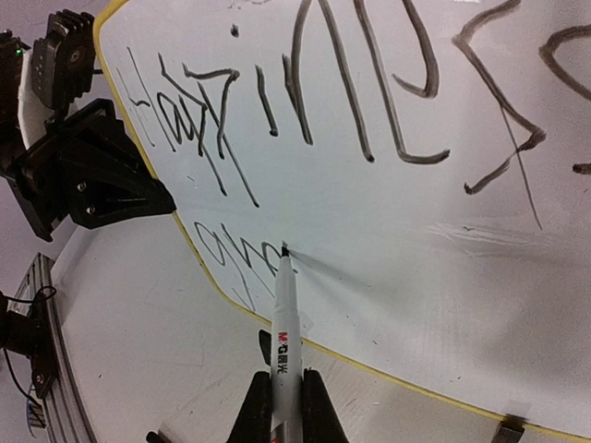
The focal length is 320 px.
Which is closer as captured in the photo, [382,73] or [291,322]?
[382,73]

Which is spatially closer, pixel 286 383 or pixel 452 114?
pixel 452 114

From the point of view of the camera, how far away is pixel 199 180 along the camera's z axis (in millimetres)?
147

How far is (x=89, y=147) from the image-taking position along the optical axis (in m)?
0.17

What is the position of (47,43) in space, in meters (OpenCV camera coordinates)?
(-0.120, -0.090, 0.110)

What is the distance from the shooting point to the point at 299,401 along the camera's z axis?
83 mm

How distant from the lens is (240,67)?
8.9 cm

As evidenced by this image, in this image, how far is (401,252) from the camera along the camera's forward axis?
0.10m

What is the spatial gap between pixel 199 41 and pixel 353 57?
0.06 meters

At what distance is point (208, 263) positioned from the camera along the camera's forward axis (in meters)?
0.21

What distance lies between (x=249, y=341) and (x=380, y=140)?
0.670 feet

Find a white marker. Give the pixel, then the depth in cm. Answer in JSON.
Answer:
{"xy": [283, 332], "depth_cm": 10.3}

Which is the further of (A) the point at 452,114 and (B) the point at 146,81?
(B) the point at 146,81

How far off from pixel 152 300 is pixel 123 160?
0.606ft

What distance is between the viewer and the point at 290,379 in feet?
0.29

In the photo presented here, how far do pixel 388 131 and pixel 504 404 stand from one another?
0.453ft

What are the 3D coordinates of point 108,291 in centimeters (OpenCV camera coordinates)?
(-23.4, 8.9, 36.4)

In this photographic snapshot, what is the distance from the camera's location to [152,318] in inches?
11.85
